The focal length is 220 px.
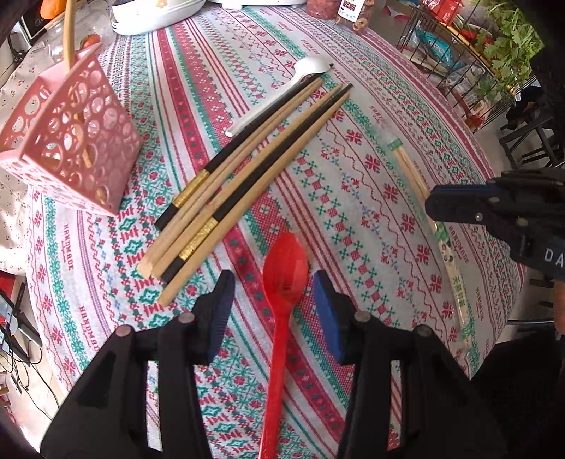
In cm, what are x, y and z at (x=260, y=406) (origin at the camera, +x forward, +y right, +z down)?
(10.2, -0.8, 12.0)

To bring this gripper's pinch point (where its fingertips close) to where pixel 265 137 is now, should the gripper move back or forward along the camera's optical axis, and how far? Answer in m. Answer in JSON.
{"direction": "forward", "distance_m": 0.026}

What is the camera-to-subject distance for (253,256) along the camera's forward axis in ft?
0.433

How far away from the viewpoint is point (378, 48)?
23.3cm

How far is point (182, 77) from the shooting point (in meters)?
0.171

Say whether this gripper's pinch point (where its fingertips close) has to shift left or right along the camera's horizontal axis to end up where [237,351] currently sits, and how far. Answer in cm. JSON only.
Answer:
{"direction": "left", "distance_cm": 2.1}

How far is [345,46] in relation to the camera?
220mm

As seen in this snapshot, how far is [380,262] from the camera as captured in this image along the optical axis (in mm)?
137

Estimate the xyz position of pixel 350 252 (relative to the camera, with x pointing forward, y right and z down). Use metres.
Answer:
(0.138, 0.052, 0.020)

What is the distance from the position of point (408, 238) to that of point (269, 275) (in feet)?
0.362

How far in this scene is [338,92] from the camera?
0.182 meters

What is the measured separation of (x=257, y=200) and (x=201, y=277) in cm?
6.1

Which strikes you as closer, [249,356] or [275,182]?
[249,356]

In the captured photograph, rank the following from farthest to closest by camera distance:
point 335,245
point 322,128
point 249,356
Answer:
1. point 322,128
2. point 335,245
3. point 249,356

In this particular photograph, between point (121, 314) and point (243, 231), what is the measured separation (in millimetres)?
104

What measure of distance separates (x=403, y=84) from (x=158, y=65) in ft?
1.006

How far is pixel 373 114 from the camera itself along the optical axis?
0.179 meters

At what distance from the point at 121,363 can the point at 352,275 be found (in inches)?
5.30

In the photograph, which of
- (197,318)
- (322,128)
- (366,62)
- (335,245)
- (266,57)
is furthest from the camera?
(366,62)

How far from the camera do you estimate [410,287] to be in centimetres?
13.3

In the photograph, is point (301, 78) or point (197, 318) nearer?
point (197, 318)

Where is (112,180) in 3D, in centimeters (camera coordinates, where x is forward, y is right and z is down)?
(11.7, -11.0, -2.8)

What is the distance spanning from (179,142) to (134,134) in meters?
0.038

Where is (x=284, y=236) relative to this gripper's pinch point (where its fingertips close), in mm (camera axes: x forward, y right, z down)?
(1, 7, -26)

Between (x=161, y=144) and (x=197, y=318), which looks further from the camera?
(x=161, y=144)

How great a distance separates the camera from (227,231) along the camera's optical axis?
0.436 ft

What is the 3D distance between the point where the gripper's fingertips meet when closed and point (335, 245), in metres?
0.047
